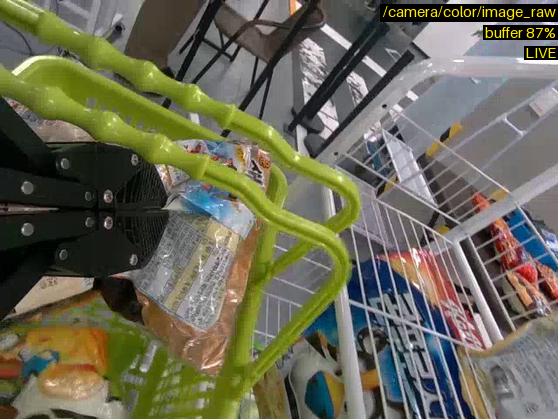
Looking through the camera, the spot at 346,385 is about 24.0 cm away.
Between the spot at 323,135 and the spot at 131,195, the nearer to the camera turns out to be the spot at 131,195.
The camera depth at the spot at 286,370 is 44.9 cm.
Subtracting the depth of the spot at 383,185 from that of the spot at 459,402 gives -219.1 cm.
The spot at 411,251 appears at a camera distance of 47.5 cm.
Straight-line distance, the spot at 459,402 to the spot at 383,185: 229.0 cm.
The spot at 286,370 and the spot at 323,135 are 250.1 cm apart.
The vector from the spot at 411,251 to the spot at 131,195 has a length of 41.3 cm.
